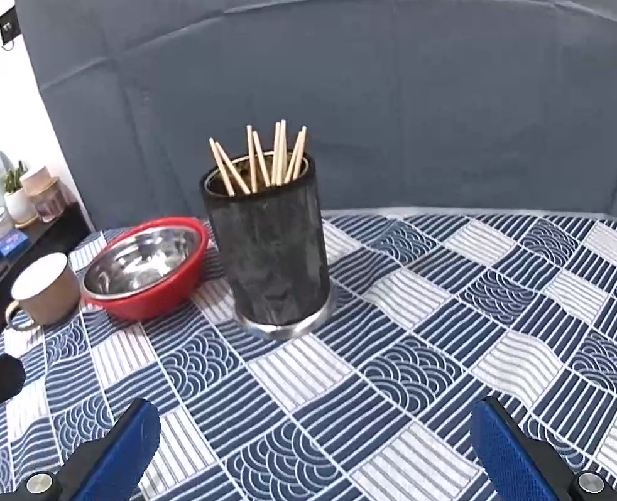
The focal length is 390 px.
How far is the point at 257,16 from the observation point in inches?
16.76

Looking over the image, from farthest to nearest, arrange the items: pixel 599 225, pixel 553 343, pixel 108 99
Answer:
pixel 108 99 > pixel 599 225 > pixel 553 343

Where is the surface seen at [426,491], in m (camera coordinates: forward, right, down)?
(0.236, 0.089, 0.177)

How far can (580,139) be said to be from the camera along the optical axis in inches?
16.97

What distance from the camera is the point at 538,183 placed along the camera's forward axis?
488 mm

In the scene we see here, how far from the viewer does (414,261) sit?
18.49 inches

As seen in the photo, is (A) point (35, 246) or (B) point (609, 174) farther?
(A) point (35, 246)

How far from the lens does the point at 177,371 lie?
370 millimetres

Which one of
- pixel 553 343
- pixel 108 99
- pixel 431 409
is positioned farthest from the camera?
pixel 108 99

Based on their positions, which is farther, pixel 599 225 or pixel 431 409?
pixel 599 225

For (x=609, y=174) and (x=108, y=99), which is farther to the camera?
(x=108, y=99)

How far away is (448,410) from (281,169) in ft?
0.887

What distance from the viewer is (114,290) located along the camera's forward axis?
0.463 metres

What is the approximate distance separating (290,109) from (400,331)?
0.320m

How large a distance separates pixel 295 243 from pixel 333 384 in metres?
0.132

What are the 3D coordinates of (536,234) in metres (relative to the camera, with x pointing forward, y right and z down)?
(0.469, 0.314, -0.030)

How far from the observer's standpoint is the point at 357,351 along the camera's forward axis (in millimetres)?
362

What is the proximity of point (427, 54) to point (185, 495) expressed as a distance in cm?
53.4

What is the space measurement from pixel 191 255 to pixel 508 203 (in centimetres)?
44.6

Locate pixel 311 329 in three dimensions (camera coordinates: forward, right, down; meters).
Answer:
(0.394, 0.003, 0.081)

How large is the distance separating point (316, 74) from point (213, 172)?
0.676ft

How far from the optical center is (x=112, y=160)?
1.925 feet

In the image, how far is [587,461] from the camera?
21.8cm
